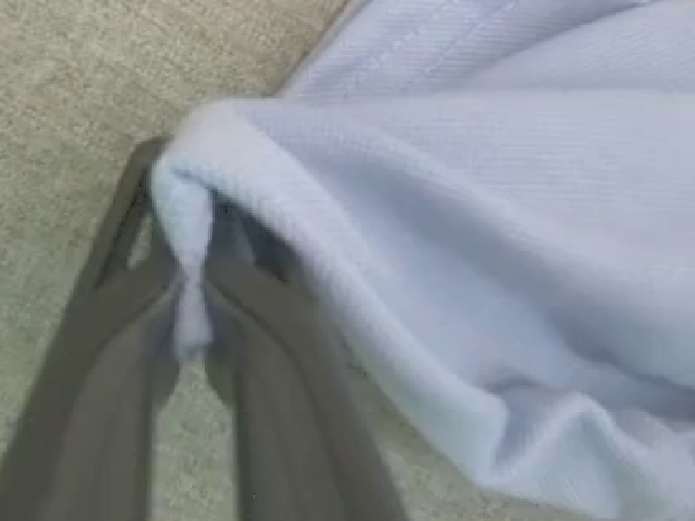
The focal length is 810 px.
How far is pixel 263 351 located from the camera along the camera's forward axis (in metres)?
0.075

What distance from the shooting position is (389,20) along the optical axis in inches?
5.37

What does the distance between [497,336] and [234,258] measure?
0.062 metres

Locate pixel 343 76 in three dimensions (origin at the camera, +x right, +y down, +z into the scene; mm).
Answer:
(0, -30, 134)

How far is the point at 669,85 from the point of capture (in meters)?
0.150

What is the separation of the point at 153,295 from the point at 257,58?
0.213 ft

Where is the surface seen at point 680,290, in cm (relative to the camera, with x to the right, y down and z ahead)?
(5.0, 0.4, 14.1)

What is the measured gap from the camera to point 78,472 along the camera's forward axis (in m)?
0.065

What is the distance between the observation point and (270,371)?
2.92 inches

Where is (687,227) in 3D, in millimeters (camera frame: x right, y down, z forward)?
(53, -6, 143)

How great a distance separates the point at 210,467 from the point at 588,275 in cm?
6.6

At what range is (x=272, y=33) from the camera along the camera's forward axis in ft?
0.437

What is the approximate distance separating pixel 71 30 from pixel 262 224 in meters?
0.055

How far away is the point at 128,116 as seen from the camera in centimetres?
12.3

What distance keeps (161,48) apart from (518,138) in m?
0.057

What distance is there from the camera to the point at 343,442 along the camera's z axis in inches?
2.71

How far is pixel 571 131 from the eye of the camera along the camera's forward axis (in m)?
0.134
